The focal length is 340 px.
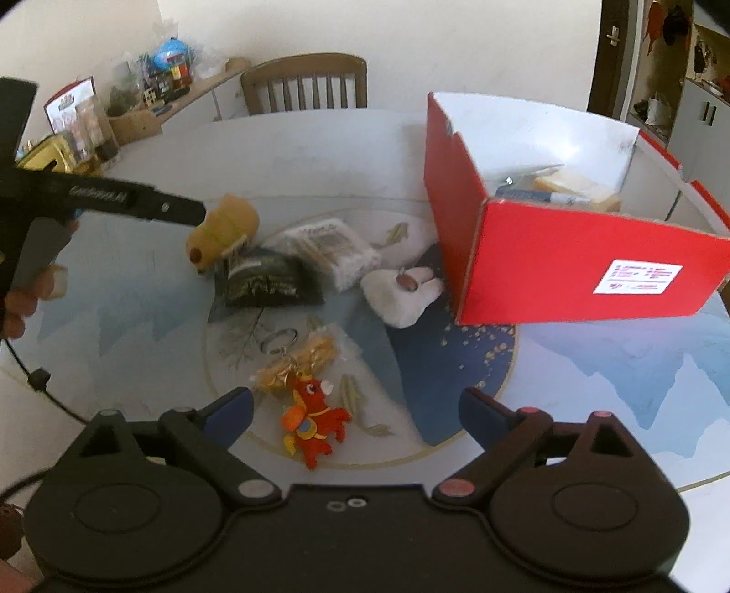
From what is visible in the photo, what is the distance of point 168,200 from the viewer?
0.550 ft

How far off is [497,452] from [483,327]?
17.6cm

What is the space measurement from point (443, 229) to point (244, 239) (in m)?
0.171

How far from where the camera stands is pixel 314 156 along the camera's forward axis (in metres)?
0.414

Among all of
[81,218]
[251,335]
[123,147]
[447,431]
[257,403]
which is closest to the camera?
[447,431]

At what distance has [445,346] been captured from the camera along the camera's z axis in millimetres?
226

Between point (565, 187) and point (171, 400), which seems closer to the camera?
point (171, 400)

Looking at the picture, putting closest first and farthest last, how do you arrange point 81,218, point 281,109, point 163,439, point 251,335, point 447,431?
point 163,439, point 447,431, point 251,335, point 81,218, point 281,109

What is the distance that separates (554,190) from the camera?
0.258 metres

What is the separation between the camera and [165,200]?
16.6 centimetres

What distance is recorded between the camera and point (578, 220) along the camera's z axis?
15.0 cm

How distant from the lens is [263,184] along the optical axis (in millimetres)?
381

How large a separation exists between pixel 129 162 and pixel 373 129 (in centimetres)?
49.5

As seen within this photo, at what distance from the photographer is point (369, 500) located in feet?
0.179

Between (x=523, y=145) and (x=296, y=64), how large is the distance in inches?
37.91

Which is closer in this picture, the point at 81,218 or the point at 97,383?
the point at 97,383

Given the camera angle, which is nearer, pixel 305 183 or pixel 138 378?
pixel 138 378

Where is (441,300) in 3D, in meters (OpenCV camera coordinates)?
(0.062, -0.008, 0.250)

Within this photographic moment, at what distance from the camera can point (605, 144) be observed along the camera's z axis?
0.283 metres

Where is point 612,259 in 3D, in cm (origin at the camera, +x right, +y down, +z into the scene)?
(16.0, -3.3, 16.8)

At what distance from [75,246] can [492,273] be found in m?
0.530

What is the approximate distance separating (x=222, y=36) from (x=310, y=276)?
1241 mm

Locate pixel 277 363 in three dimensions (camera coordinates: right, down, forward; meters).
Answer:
(-0.051, 0.033, 0.210)
